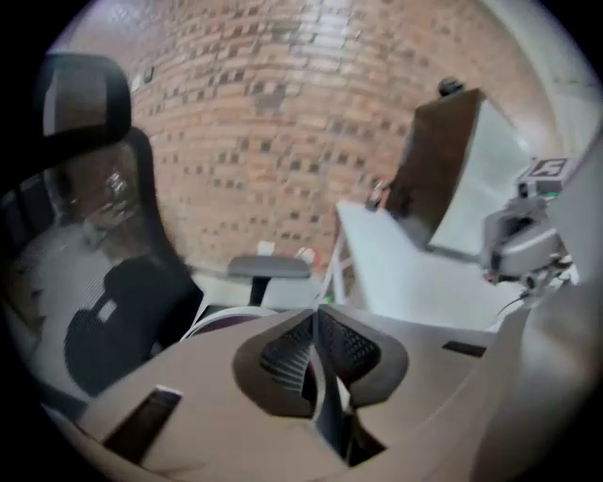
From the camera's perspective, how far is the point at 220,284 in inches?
35.90

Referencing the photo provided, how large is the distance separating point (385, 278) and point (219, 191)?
2.512 feet

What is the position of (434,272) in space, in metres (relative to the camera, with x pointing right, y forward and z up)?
(0.337, 0.309, -0.099)

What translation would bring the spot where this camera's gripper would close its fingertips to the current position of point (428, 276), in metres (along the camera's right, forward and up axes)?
(0.289, 0.184, -0.048)

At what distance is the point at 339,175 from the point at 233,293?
0.98m

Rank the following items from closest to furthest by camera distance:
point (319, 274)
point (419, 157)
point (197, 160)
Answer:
point (419, 157), point (197, 160), point (319, 274)

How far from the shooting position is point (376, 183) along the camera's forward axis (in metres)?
0.57

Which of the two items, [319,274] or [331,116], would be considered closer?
[331,116]

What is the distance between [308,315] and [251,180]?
641 mm

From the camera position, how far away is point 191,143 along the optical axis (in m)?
0.48

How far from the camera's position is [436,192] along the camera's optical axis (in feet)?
1.02

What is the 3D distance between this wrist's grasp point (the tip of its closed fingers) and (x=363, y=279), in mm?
185

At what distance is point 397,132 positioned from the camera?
0.45 metres

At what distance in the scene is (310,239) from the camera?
0.75m

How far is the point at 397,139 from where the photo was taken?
463 mm

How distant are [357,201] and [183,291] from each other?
72.1 centimetres

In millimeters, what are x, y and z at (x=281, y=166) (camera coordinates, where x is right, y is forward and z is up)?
(-126, 554, 297)

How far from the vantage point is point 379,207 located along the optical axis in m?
0.62

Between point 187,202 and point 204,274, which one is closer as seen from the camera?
point 187,202

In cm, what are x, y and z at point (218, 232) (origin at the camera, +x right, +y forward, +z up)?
(-54.4, 74.3, 2.1)

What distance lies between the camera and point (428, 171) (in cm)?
34.8

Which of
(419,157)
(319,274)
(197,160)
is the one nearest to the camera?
(419,157)

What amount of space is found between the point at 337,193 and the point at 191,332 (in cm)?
64.8

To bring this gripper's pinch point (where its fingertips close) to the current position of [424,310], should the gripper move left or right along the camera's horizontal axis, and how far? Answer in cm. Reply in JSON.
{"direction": "right", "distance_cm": 21.1}

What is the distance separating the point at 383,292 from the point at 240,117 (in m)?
0.75

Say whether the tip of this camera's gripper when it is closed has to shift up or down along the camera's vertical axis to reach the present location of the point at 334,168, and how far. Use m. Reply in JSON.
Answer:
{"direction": "up", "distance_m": 0.335}

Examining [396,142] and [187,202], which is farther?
[187,202]
